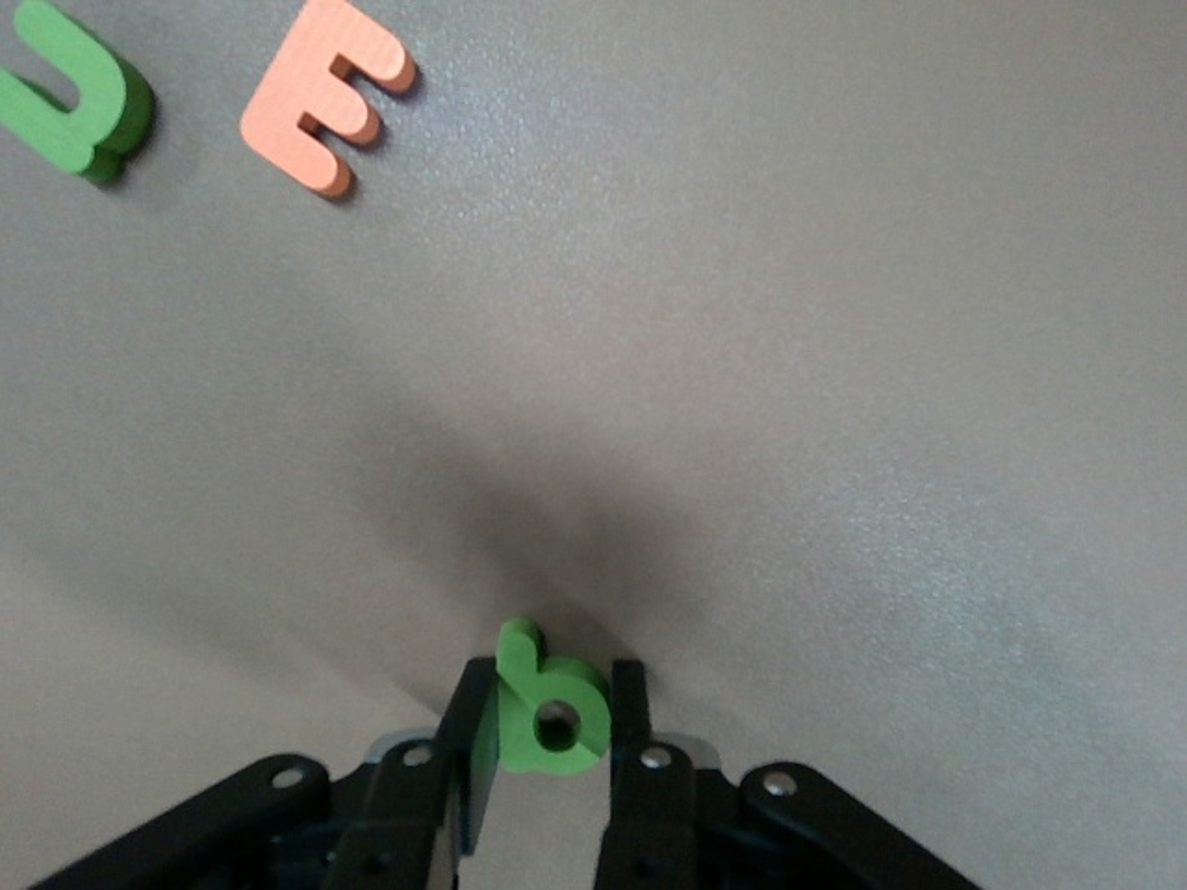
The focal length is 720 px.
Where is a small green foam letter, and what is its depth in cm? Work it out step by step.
Location: (553, 712)
Edges: (500, 698), (606, 695)
Apparent size = √((606 - 500)² + (698 - 695)²) = 106 px
Real size ≈ 2.2 cm
Distance = focal length × real size / apparent size = 720 × 2.2 / 106 = 14.9 cm
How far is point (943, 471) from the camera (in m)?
0.146
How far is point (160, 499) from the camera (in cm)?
15.0
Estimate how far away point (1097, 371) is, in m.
0.142
